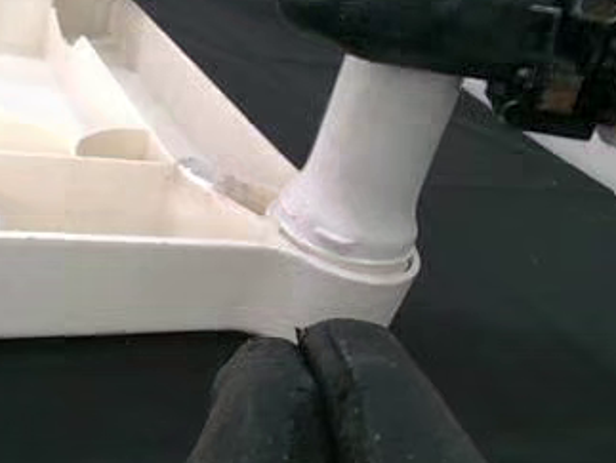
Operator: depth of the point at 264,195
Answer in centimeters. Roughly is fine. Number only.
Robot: 27
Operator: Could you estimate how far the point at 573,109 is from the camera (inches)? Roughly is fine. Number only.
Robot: 9
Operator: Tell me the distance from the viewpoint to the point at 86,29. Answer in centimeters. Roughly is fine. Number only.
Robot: 44
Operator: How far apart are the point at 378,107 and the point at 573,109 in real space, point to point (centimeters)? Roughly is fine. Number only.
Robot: 5
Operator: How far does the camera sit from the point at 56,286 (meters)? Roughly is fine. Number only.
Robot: 0.21
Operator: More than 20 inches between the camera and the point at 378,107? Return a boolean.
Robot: false
